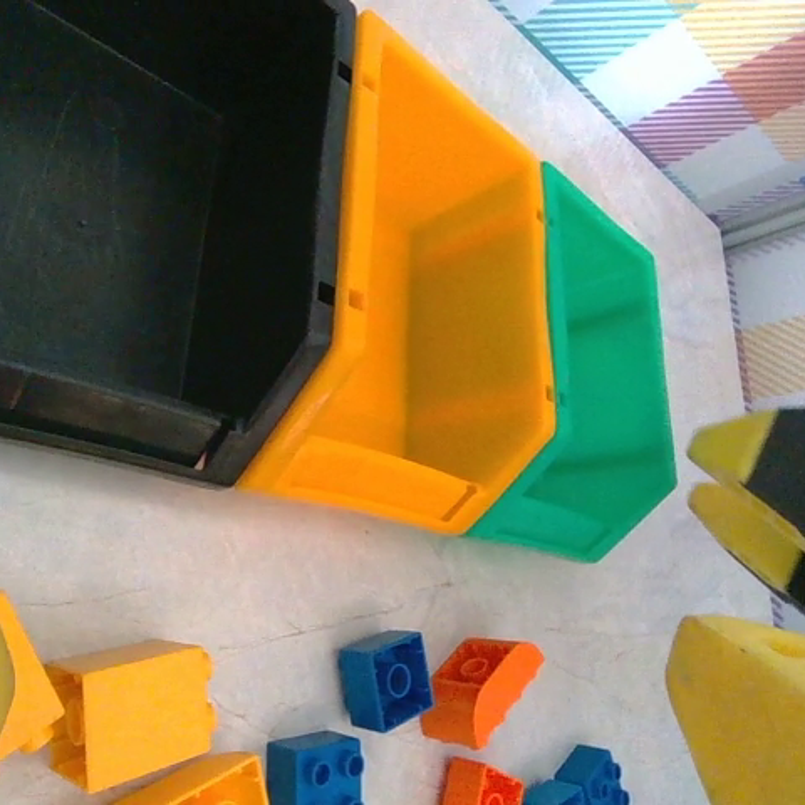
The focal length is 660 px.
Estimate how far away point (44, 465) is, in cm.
21.7
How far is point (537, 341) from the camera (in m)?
0.285
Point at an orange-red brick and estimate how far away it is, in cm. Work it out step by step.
Pixel: (482, 688)
Opposite edges: (437, 740), (509, 640)
Size in pixels = sqrt((509 - 437)^2 + (740 - 640)^2) = 123 px
Physical size: about 5.7 cm
Depth = focal length * physical size / size in pixels = 660 * 5.7 / 123 = 30.6 cm
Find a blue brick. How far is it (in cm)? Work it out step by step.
Pixel: (388, 680)
Opposite edges: (342, 690), (429, 673)
Size in pixels = sqrt((429 - 342)^2 + (690 - 673)^2) = 89 px
Physical size: about 3.8 cm
Depth = focal length * physical size / size in pixels = 660 * 3.8 / 89 = 28.2 cm
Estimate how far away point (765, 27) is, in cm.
53.4
